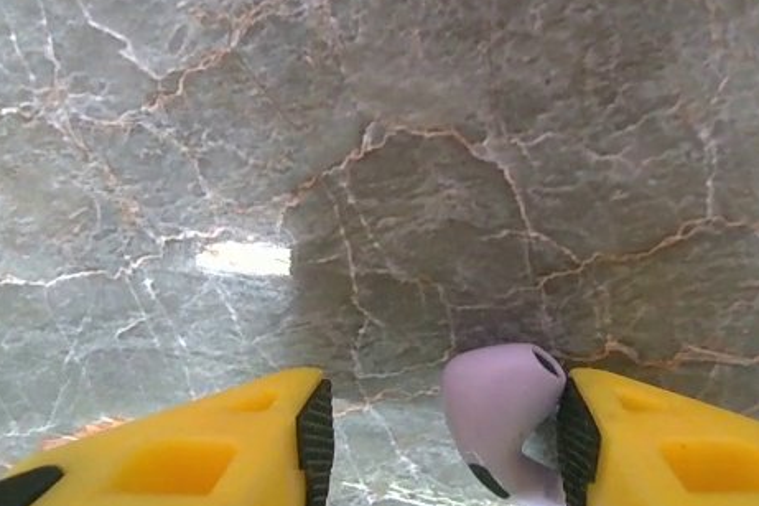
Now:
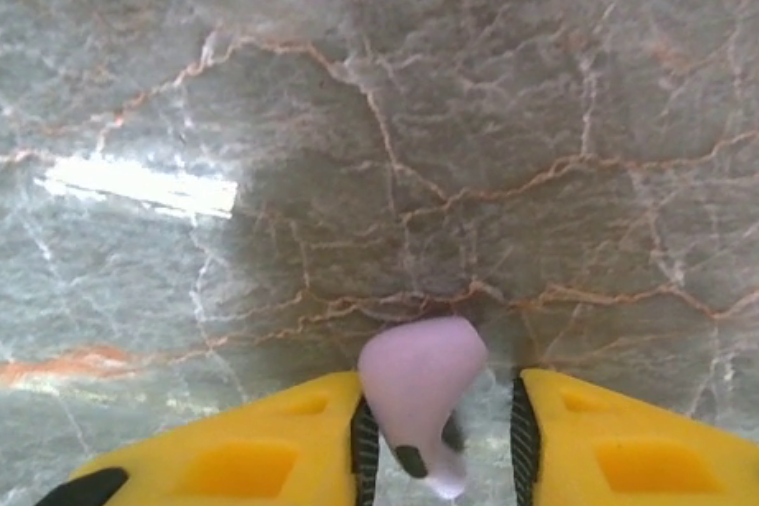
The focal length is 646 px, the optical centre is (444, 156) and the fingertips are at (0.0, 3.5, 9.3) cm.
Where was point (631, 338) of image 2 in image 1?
out of view
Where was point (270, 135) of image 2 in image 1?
[420, 209]
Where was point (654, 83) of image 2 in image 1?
out of view
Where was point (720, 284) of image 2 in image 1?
out of view
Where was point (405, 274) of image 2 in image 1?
[543, 334]
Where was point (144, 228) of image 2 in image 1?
[312, 293]
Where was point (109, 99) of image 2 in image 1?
[287, 182]
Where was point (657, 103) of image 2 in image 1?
out of view
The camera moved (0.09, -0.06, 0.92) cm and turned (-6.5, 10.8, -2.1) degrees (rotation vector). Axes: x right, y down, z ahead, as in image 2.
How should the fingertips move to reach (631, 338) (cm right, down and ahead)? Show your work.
In image 1: out of view, so can't triangulate
Depth ~ 8.8 cm
Right of the camera = (x - centre x) * depth / focal length = (631 - 444) * 8.8 / 646 = 2.5 cm
Down from the camera = (y - centre y) * depth / focal length = (338 - 156) * 8.8 / 646 = 2.5 cm
From the fingertips = (right, down, depth) - fingertips = (2.5, 2.5, 8.8) - (0.0, 3.5, 9.3) = (2.5, -1.0, -0.5) cm
Would the fingertips close on that exact spot? maybe
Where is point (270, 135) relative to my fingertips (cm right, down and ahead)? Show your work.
In image 1: (420, 209)
Lens distortion: small
With the camera's turn undone = (420, 209) rotated by (6.5, -10.8, 2.1) degrees = (295, 133)
Disparity in x = 295 - 270 = 25 px
Pixels from centre = 295 - 444 = -149 px
Depth = (focal length * move right - pixels from centre * move ahead) / disparity = (646 * 0.09 - (-149) * 0.92) / 25 = (58.14 - (-137.08)) / 25 = 195.22 / 25 = 7.8 cm
Right of the camera = (x - centre x) * depth / focal length = (270 - 444) * 7.8 / 646 = -2.1 cm
Down from the camera = (y - centre y) * depth / focal length = (135 - 156) * 7.8 / 646 = -0.3 cm
From the fingertips = (right, down, depth) - fingertips = (-2.1, -0.3, 7.8) - (0.0, 3.5, 9.3) = (-2.1, -3.8, -1.5) cm
Would the fingertips close on that exact spot? no
